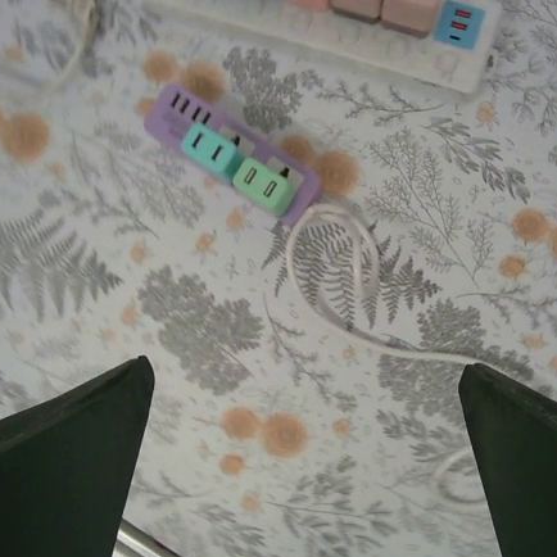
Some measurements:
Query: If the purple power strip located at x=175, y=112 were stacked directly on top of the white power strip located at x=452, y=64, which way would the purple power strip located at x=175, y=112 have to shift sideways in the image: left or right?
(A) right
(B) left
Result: A
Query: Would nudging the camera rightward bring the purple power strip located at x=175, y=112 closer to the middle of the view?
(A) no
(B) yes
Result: A
